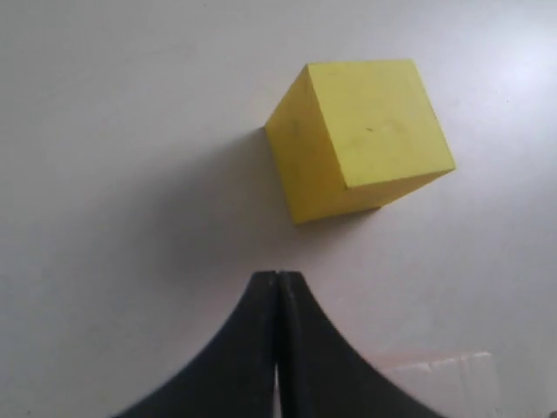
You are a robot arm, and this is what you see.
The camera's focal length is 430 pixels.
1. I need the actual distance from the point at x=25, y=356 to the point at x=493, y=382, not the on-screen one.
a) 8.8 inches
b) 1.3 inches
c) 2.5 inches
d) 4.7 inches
a)
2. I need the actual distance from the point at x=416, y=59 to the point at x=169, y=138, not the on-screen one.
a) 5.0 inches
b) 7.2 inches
b)
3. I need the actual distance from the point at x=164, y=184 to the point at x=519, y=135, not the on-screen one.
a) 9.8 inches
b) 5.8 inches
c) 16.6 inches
a)
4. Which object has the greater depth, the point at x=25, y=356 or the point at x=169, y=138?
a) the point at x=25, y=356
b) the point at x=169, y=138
b)
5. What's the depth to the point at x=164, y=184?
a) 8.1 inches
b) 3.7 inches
a)
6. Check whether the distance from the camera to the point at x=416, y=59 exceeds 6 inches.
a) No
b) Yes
b)
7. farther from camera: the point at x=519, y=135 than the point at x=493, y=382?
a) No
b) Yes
b)
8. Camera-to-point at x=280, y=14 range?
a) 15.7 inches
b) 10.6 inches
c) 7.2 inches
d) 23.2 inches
b)
